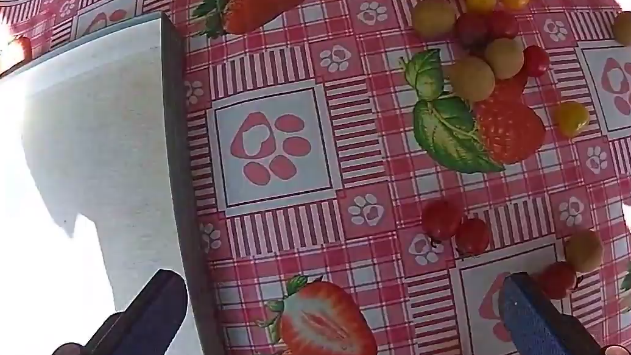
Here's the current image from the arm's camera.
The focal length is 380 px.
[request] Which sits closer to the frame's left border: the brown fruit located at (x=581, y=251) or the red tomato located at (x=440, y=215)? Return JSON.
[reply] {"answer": "the red tomato"}
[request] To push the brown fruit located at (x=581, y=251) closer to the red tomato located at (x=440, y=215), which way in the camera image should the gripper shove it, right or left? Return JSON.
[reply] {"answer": "left"}
